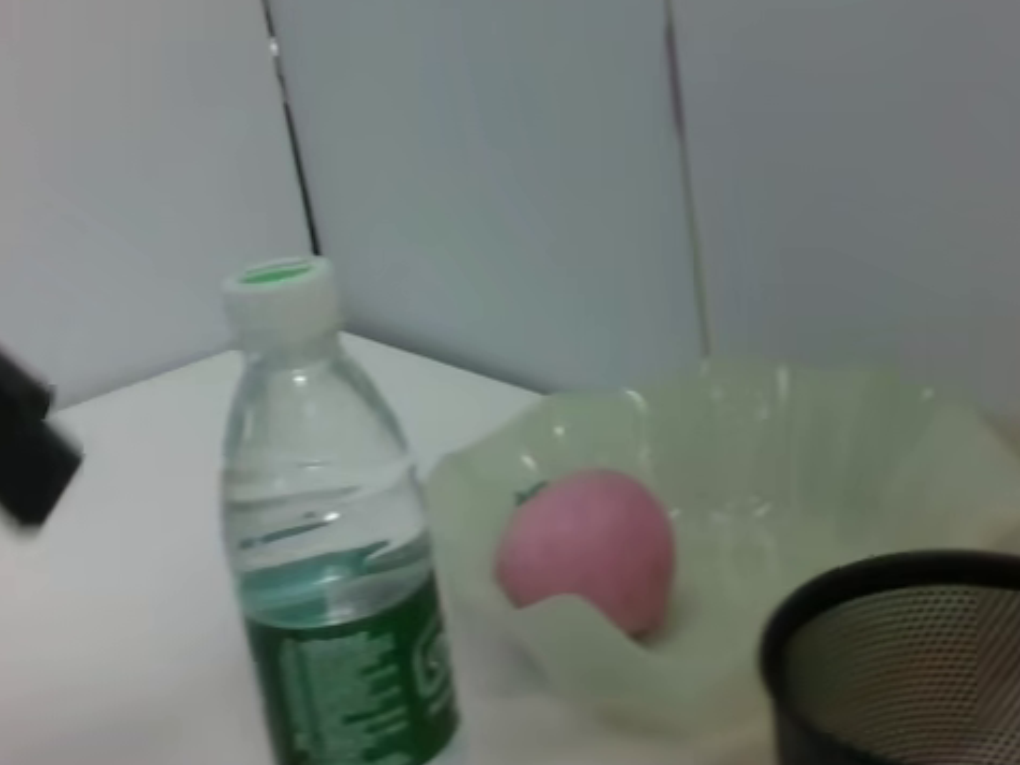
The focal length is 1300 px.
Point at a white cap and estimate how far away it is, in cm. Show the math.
Location: (282, 301)
Endpoints: (228, 316), (336, 289)
Size in pixels = √((336 − 228)² + (316 − 289)²) = 111 px
Physical size ≈ 3.1 cm
Distance = focal length × physical size ÷ size in pixels = 1300 × 3.1 ÷ 111 = 36.3 cm
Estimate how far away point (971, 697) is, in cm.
30.8
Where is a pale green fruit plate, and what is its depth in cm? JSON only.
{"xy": [793, 473], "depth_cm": 53.5}
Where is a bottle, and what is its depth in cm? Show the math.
Location: (325, 523)
Endpoints: (229, 552), (424, 520)
Size in pixels = √((424 − 229)² + (552 − 520)²) = 198 px
Physical size ≈ 5.6 cm
Distance = focal length × physical size ÷ size in pixels = 1300 × 5.6 ÷ 198 = 36.8 cm
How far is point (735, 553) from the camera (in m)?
0.52
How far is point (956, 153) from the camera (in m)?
0.47
